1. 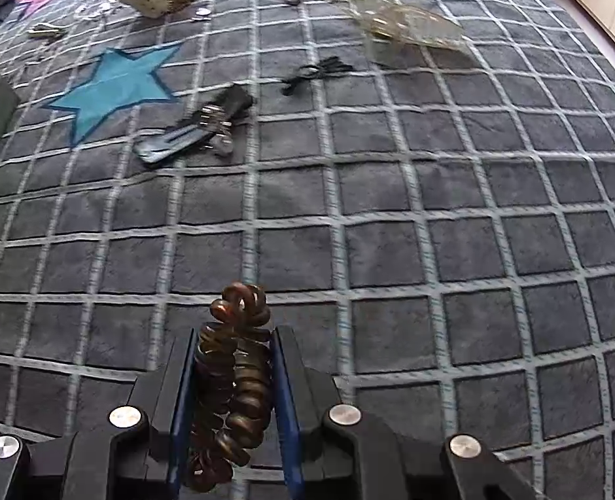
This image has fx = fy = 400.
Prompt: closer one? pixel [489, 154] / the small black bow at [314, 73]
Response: Should be pixel [489, 154].

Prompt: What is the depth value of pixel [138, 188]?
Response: 0.218 m or so.

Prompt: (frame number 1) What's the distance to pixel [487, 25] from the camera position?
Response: Roughly 0.280 m.

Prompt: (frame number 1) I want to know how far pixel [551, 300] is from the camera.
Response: That's 0.170 m.

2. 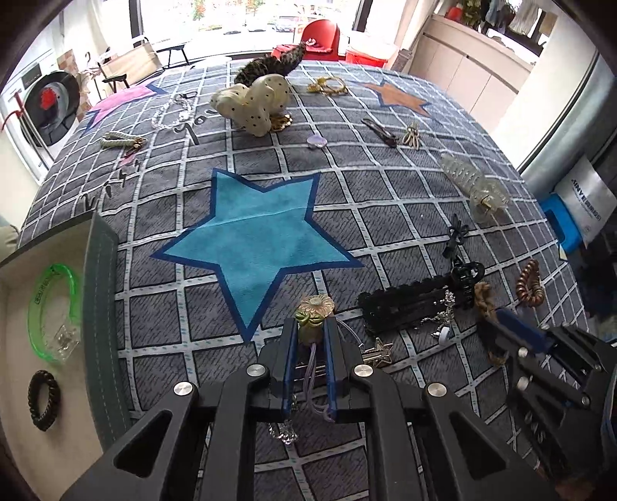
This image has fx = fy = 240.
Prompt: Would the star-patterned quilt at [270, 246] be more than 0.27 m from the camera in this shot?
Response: No.

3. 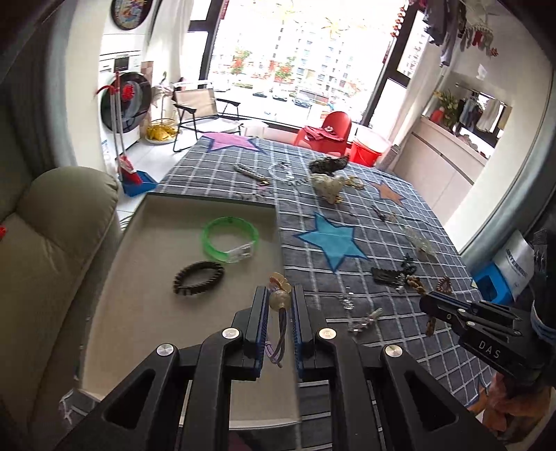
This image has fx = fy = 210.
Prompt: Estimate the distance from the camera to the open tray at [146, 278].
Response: 0.221 m, roughly.

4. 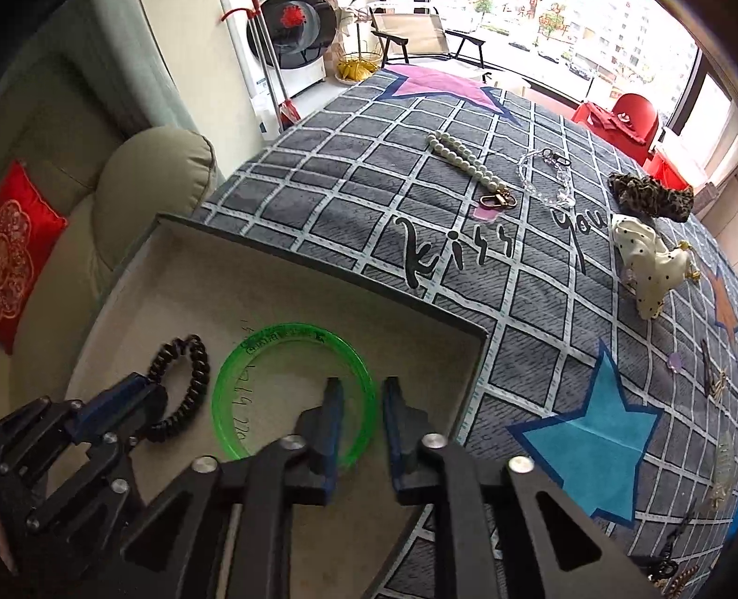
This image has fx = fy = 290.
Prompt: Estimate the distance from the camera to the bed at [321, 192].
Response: Depth: 0.190 m.

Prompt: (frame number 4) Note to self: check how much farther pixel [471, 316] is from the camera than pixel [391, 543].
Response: 0.051 m more distance.

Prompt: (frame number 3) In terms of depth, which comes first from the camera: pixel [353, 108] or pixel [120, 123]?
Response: Should be pixel [120, 123].

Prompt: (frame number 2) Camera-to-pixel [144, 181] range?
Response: It's roughly 0.161 m from the lens.

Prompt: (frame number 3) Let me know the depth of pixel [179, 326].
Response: 0.196 m, roughly.

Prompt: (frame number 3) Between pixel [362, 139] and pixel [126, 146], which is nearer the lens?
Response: Pixel [126, 146], by the look of it.

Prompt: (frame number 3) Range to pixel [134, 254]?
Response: The depth is 0.236 m.

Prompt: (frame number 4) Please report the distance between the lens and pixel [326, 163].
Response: I'd estimate 0.205 m.

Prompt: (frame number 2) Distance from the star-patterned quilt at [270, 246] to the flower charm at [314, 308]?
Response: roughly 0.049 m

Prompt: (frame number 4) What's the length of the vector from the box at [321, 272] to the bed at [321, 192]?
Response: ~0.090 m

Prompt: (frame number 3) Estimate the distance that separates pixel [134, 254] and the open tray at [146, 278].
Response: Around 0.043 m, point to point.

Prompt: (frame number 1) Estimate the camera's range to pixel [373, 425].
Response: About 0.078 m from the camera.

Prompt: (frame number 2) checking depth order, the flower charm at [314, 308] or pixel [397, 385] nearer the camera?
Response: Pixel [397, 385].

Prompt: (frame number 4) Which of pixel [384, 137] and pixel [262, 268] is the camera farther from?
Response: Pixel [384, 137] is the farther one.

